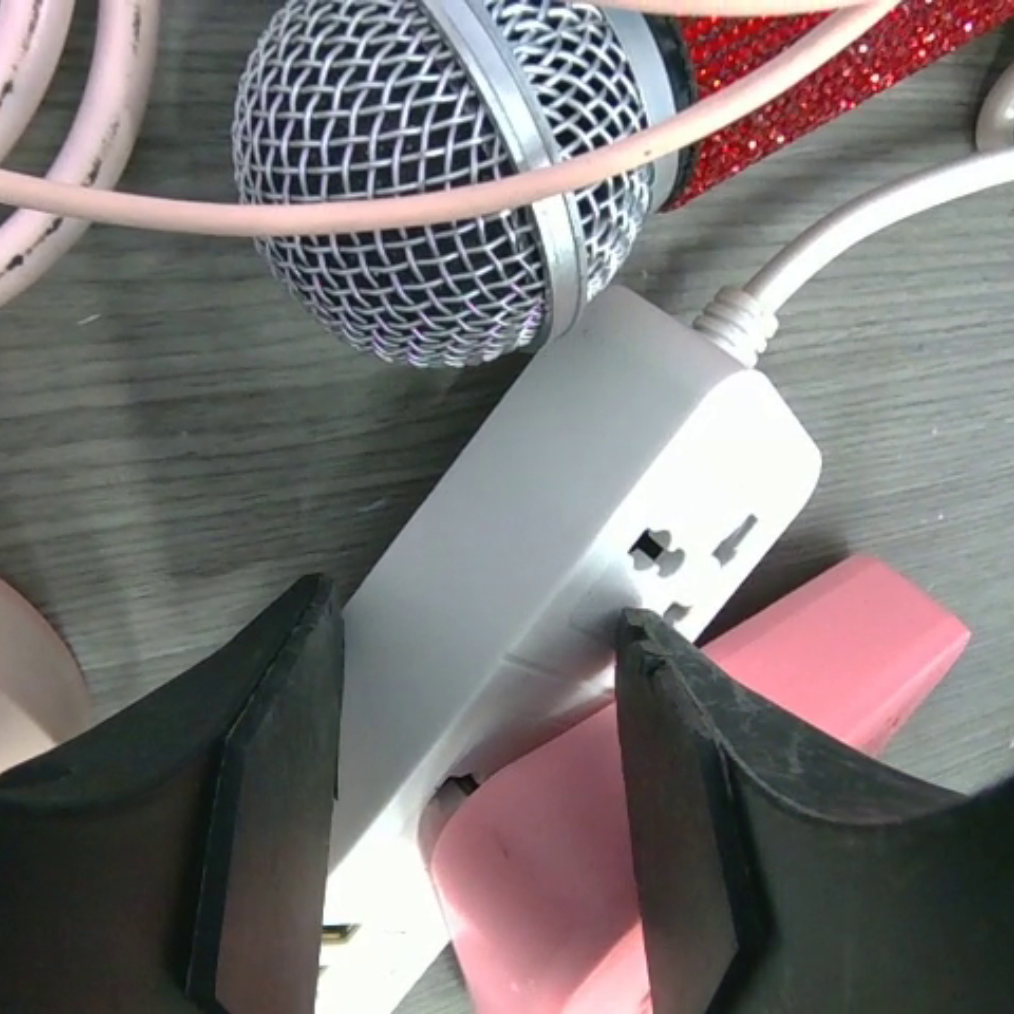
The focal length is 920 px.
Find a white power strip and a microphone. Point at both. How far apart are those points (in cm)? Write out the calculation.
White power strip: at (630, 480), depth ≈ 13.4 cm
Microphone: at (406, 96), depth ≈ 9.3 cm
Offset in the image plane ≈ 4.8 cm
Depth offset = 13.4 - 9.3 = 4.1 cm
Distance = √(offset in the image plane² + depth offset²) = √(4.8² + 4.1²) = 6.3 cm
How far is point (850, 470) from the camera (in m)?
0.211
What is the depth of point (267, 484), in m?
0.152
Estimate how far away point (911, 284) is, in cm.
19.4
